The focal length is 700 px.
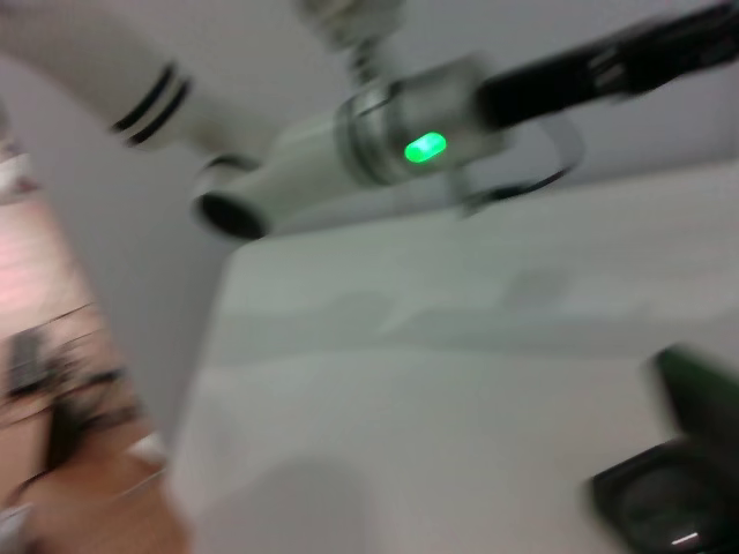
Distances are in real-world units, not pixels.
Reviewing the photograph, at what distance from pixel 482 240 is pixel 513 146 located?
142 mm

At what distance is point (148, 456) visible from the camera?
58.23 inches

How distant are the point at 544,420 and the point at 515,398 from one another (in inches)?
1.06

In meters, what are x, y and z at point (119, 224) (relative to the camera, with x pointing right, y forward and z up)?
(-0.282, 0.770, 0.060)

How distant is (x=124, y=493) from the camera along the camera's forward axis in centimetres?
140.3

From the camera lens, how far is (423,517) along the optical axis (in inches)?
14.37

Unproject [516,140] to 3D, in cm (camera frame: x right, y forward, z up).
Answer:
(14.9, 74.9, 14.9)

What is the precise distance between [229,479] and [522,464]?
0.558ft

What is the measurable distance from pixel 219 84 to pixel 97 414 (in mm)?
1181

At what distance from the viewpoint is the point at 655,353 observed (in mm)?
469

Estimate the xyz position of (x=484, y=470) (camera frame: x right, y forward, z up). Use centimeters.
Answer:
(5.9, 38.9, -10.6)

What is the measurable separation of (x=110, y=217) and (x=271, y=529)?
49.9 cm

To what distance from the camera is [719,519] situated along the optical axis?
345 mm

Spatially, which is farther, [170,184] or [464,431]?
[170,184]

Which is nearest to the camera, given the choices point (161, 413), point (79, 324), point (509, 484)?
point (509, 484)

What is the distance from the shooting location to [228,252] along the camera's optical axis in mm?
789

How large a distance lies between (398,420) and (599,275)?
9.29 inches

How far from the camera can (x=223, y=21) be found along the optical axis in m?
0.679

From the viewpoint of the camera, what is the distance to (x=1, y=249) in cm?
257.2

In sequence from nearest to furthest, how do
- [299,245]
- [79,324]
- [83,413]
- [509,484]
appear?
1. [509,484]
2. [299,245]
3. [83,413]
4. [79,324]

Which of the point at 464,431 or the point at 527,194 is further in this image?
the point at 527,194

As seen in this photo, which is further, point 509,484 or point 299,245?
point 299,245

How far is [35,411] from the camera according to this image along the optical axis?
168.7cm
